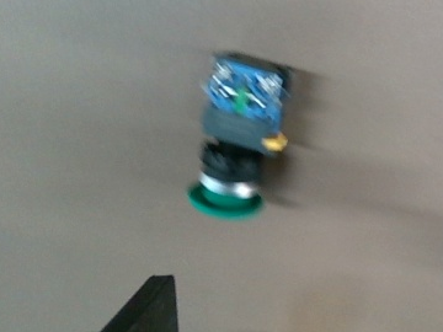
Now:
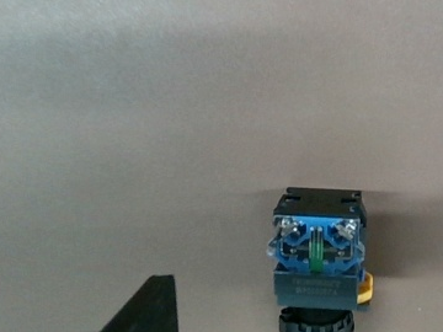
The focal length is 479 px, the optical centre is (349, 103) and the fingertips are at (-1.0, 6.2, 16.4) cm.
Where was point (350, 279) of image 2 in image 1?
[265, 127]
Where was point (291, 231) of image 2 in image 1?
[224, 76]
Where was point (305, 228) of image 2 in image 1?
[236, 75]
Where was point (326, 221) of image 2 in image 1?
[253, 73]
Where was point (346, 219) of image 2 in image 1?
[269, 74]
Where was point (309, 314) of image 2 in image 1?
[226, 147]
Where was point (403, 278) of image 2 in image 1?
[312, 150]
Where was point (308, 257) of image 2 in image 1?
[234, 100]
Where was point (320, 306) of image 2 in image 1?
[237, 143]
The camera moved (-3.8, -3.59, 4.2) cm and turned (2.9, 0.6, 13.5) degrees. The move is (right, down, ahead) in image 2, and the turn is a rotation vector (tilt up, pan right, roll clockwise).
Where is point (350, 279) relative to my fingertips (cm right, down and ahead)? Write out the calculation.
Match in image 1: (265, 127)
Lens distortion: small
Corrected for the turn = (265, 127) rotated by (-2.9, -0.6, -13.5) degrees = (270, 171)
Shift in y = 171 − 279 = -108 px
Pixels from centre = 171 − 103 = 68 px
Depth = (focal length × move down − pixels from centre × move ahead) ÷ shift = (479 × (-3.59) − 68 × 4.2) ÷ (-108) = (-1719.61 − 285.6) ÷ (-108) = -2005.21 ÷ (-108) = 18.6 cm
Right of the camera = (x − centre x) × depth ÷ focal length = (350 − 349) × 18.6 ÷ 479 = 0.0 cm
Down from the camera = (y − centre y) × depth ÷ focal length = (279 − 103) × 18.6 ÷ 479 = 6.8 cm
From the fingertips = (right, down, depth) − fingertips = (0.0, 6.8, 18.6) − (-1.0, 6.2, 16.4) = (1.0, 0.6, 2.2) cm
Would the fingertips close on that exact spot? no
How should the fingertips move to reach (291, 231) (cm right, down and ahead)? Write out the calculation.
Match in image 1: (224, 76)
Lens distortion: small
Corrected for the turn = (224, 76) rotated by (-2.9, -0.6, -13.5) degrees = (219, 131)
Shift in y = 131 − 231 = -100 px
Pixels from centre = 131 − 103 = 28 px
Depth = (focal length × move down − pixels from centre × move ahead) ÷ shift = (479 × (-3.59) − 28 × 4.2) ÷ (-100) = (-1719.61 − 117.6) ÷ (-100) = -1837.21 ÷ (-100) = 18.4 cm
Right of the camera = (x − centre x) × depth ÷ focal length = (291 − 349) × 18.4 ÷ 479 = -2.2 cm
Down from the camera = (y − centre y) × depth ÷ focal length = (231 − 103) × 18.4 ÷ 479 = 4.9 cm
From the fingertips = (right, down, depth) − fingertips = (-2.2, 4.9, 18.4) − (-1.0, 6.2, 16.4) = (-1.2, -1.3, 2.0) cm
Would the fingertips close on that exact spot? no
